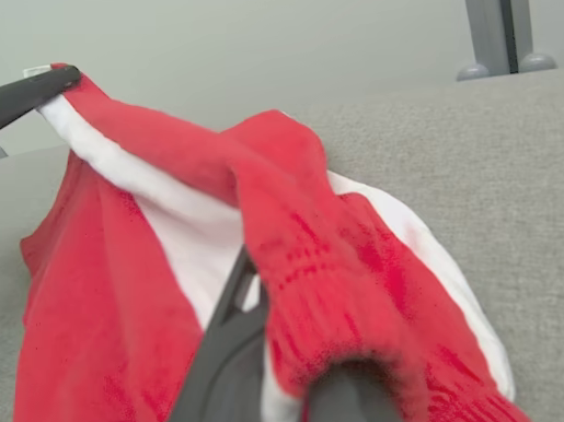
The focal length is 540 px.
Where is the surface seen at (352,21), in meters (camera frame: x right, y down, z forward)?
(0.087, -0.235, 0.658)

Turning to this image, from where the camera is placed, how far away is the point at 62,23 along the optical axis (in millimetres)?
839

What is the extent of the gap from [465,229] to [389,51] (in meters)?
0.481

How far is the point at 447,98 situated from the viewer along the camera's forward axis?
1.169 ft

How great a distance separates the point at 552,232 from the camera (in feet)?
0.705

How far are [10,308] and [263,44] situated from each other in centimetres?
51.7

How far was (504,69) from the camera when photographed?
0.637 m

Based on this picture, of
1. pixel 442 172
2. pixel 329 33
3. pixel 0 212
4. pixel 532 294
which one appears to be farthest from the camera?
pixel 329 33

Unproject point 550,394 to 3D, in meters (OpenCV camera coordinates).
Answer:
(0.084, 0.057, 0.164)

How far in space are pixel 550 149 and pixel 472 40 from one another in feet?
1.341

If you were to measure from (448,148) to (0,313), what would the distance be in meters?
0.276

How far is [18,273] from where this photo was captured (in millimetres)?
351

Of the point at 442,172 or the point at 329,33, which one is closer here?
the point at 442,172

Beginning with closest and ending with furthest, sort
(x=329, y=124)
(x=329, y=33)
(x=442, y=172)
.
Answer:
(x=442, y=172) → (x=329, y=124) → (x=329, y=33)

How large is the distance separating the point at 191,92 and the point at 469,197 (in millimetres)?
647

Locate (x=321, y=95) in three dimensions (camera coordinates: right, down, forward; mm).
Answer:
(55, -161, 741)

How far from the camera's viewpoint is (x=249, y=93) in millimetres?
789

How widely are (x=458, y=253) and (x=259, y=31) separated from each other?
56.6cm

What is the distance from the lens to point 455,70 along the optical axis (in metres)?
0.648

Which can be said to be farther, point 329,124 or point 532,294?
point 329,124

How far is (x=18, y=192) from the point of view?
19.13 inches

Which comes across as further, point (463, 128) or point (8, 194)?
point (8, 194)

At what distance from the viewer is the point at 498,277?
0.206m
